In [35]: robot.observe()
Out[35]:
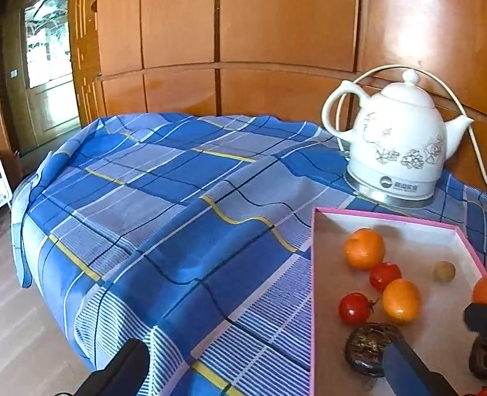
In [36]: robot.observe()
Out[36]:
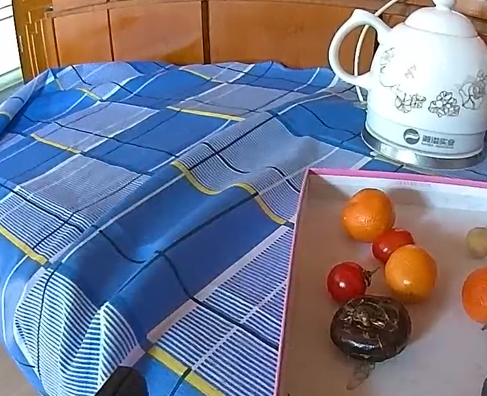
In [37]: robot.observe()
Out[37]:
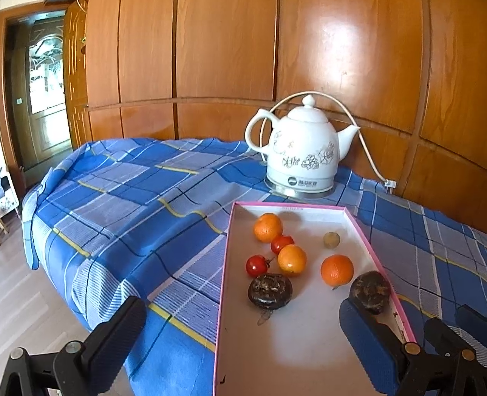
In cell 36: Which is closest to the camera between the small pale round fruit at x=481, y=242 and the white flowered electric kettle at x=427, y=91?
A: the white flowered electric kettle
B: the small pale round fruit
B

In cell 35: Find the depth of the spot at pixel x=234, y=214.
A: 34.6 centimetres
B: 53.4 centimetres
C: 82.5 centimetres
A

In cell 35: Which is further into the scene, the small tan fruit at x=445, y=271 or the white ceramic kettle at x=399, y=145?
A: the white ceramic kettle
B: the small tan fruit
A

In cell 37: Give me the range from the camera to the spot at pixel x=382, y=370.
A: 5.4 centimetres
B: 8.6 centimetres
A

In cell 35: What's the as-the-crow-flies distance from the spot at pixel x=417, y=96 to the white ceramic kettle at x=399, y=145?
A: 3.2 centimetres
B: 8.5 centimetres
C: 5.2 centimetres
B

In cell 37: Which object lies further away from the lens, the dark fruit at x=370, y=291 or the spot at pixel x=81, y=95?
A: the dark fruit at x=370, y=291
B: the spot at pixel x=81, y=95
B

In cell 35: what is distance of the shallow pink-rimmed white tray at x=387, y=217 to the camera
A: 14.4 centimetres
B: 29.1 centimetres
B

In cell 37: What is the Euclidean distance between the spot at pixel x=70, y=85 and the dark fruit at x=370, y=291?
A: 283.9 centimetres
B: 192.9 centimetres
A

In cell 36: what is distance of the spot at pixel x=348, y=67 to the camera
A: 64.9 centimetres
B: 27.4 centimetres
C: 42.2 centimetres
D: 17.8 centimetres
A

